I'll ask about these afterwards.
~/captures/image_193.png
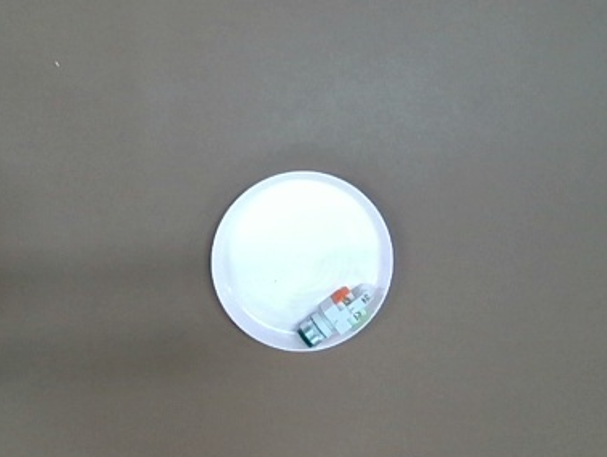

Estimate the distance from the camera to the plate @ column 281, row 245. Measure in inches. approx. 25.2 inches
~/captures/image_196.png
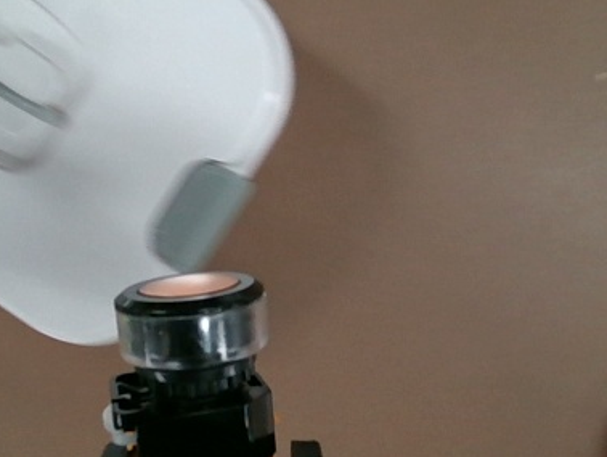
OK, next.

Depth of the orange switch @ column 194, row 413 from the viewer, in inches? approx. 5.1 inches
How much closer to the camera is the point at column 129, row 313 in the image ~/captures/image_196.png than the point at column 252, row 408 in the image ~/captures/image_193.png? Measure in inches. 20.8 inches
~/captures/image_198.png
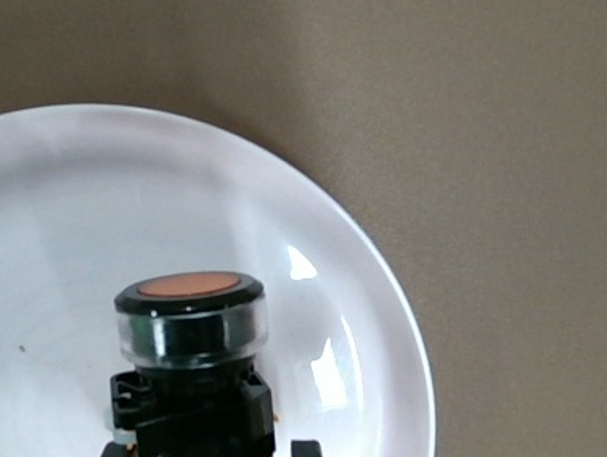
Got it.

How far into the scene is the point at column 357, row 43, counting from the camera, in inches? approx. 6.9 inches
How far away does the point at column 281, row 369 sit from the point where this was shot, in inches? approx. 7.0 inches
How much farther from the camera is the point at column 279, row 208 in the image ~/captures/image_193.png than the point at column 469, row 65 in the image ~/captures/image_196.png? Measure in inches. 6.1 inches
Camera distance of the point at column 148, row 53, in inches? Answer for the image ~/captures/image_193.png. approx. 24.3 inches
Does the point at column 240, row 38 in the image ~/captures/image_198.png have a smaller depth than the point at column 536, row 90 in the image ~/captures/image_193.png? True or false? true
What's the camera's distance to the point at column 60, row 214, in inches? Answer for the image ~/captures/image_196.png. approx. 14.0 inches
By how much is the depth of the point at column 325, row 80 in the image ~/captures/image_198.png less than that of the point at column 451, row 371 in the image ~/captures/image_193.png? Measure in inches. 19.5 inches
